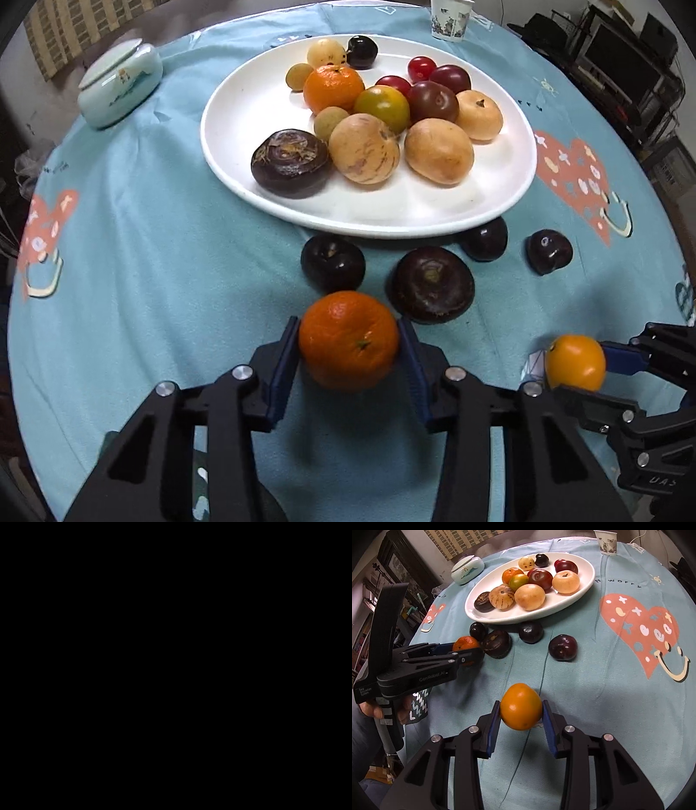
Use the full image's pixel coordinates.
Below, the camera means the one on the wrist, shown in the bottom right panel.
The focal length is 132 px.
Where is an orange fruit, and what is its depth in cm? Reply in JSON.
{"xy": [521, 707], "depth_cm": 10.1}
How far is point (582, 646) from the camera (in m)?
0.142
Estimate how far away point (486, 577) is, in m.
0.260
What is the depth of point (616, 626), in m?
0.132
